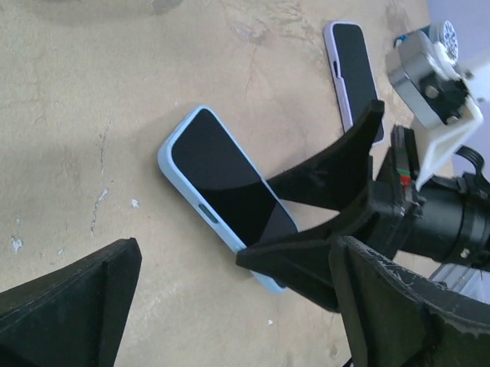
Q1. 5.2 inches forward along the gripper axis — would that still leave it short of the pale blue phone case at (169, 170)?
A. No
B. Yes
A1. A

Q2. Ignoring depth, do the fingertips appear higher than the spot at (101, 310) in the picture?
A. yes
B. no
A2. A

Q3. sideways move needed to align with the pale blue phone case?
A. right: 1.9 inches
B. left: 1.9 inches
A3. B

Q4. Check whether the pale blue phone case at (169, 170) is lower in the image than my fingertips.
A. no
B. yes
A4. A

